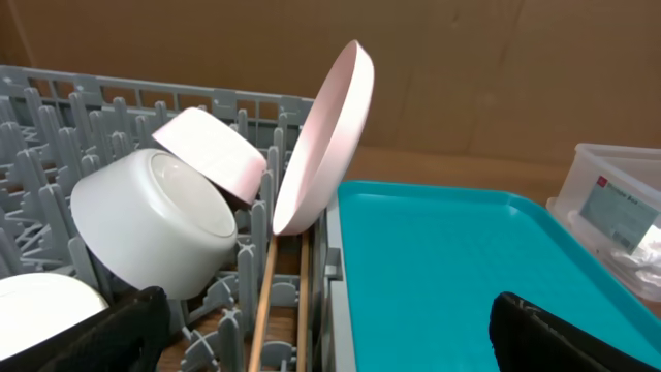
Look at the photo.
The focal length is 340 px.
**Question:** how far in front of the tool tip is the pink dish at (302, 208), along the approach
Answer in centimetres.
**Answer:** Approximately 13.7 centimetres

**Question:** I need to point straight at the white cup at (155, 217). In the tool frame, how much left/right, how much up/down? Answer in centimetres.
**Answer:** 10.5 centimetres to the left, 3.3 centimetres down

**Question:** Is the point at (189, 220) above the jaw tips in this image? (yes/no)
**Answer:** Yes

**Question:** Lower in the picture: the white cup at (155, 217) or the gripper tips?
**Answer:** The gripper tips

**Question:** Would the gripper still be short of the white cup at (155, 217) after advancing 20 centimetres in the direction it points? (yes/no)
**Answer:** No

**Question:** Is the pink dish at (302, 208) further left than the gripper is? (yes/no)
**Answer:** Yes

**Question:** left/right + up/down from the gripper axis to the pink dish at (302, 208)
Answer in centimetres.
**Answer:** 2.0 centimetres to the left, 4.6 centimetres down

